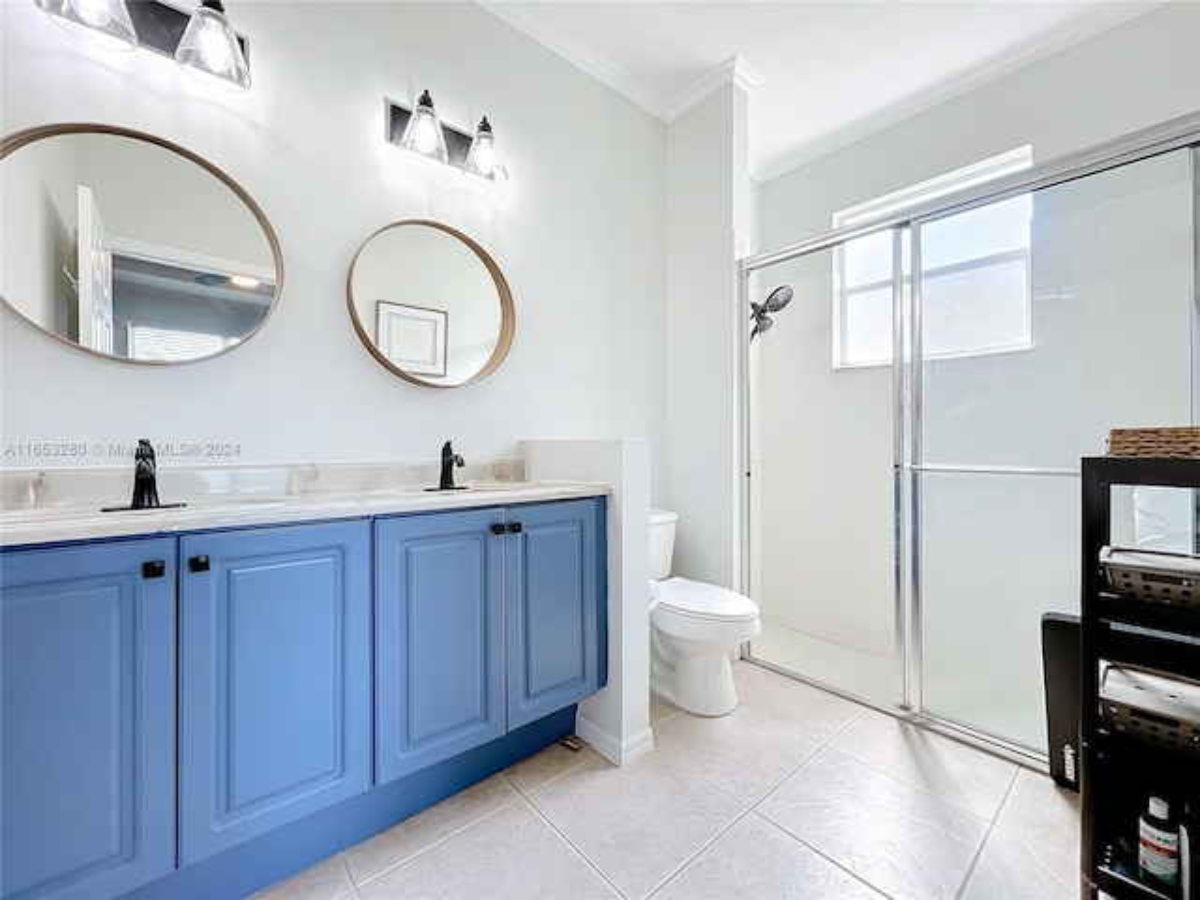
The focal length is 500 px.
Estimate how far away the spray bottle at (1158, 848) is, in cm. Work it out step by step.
Edge pixels: (1159, 796), (1158, 887)
Real size: about 18.9 cm
Size in the image = sqrt((1159 - 1158)^2 + (887 - 796)^2) = 91 px
Distance from the camera = focal length * real size / size in the image = 500 * 18.9 / 91 = 103.8 cm
